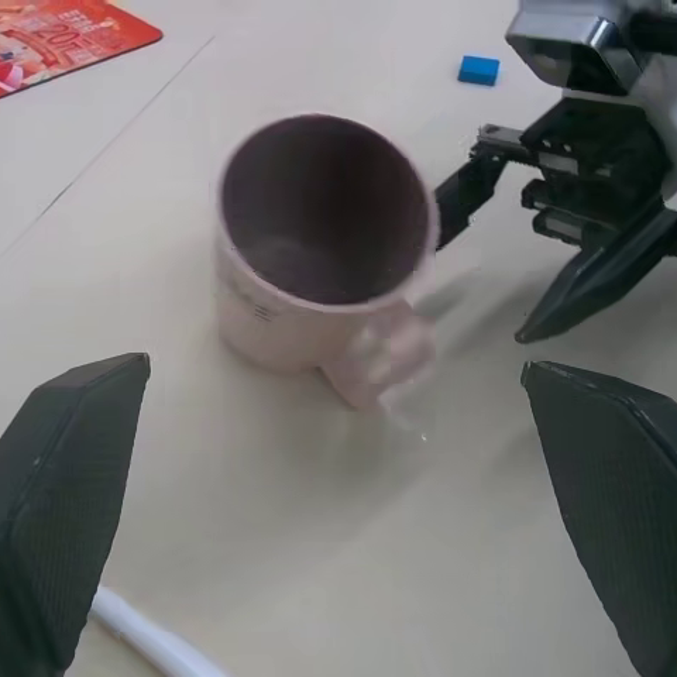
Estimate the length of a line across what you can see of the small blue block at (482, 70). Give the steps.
Actual size ≈ 3.0 cm
Endpoints: (461, 67), (497, 73)
Size in the image = √((497 - 461)² + (73 - 67)²) = 36 px
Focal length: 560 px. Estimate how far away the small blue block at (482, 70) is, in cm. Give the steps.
Distance from the camera = focal length × actual size / size in the image = 560 × 3.0 / 36 = 46.7 cm
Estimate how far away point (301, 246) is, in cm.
26.6
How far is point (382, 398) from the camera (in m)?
0.28
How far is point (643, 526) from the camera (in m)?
0.07
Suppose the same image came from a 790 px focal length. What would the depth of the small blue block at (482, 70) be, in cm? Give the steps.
Distance from the camera = focal length × actual size / size in the image = 790 × 3.0 / 36 = 65.8 cm
